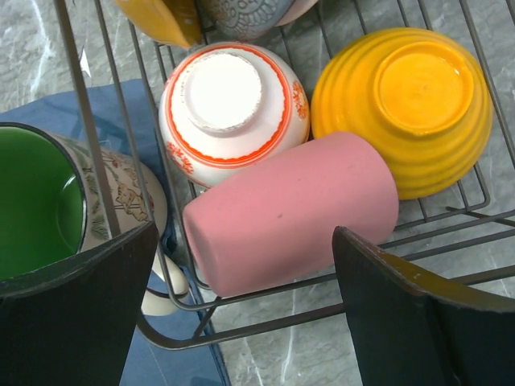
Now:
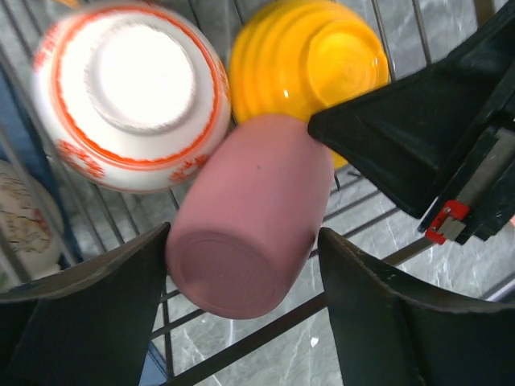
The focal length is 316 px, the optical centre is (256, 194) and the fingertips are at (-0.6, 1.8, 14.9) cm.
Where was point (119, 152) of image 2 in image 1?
[202, 150]
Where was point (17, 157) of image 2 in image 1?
[138, 154]
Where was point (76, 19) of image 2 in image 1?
[190, 57]
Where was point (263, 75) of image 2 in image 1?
[337, 99]
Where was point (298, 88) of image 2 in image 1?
[366, 107]
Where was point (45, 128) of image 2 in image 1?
[162, 135]
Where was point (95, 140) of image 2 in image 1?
[186, 140]
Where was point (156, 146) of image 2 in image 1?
[228, 147]
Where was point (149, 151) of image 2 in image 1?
[222, 150]
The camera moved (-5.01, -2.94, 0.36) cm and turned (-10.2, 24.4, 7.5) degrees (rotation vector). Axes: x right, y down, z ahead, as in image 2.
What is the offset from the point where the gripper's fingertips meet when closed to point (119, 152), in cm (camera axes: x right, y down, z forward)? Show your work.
Match in image 1: (202, 150)
Lens distortion: small
Corrected for the turn = (202, 150) rotated by (10.2, -24.4, -7.5) degrees = (24, 94)
Shift in x = 24 − 119 = -95 px
Pixels from centre = 24 − 256 = -232 px
Depth = (focal length × move right − pixels from centre × move ahead) / shift = (316 × (-5.01) − (-232) × 0.36) / (-95) = (-1583.16 − (-83.52)) / (-95) = -1499.64 / (-95) = 15.8 cm
Right of the camera = (x − centre x) × depth / focal length = (119 − 256) × 15.8 / 316 = -6.8 cm
Down from the camera = (y − centre y) × depth / focal length = (152 − 194) × 15.8 / 316 = -2.1 cm
Offset = (right, down, depth) − fingertips = (-6.8, -2.1, 15.8) − (-0.6, 1.8, 14.9) = (-6.2, -3.9, 0.9) cm
If I closed now, would that point be between the fingertips? no
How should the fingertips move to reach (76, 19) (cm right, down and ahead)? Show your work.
Match in image 1: (190, 57)
Lens distortion: small
Corrected for the turn = (190, 57) rotated by (10.2, -24.4, -7.5) degrees = (-26, -38)
Shift in x = -26 − 76 = -102 px
Pixels from centre = -26 − 256 = -282 px
Depth = (focal length × move right − pixels from centre × move ahead) / shift = (316 × (-5.01) − (-282) × 0.36) / (-102) = (-1583.16 − (-101.52)) / (-102) = -1481.64 / (-102) = 14.5 cm
Right of the camera ≈ -8.4 cm
Down from the camera ≈ -8.2 cm
Offset = (right, down, depth) − fingertips = (-8.4, -8.2, 14.5) − (-0.6, 1.8, 14.9) = (-7.8, -10.0, -0.4) cm
If I closed now, would that point be between the fingertips? no
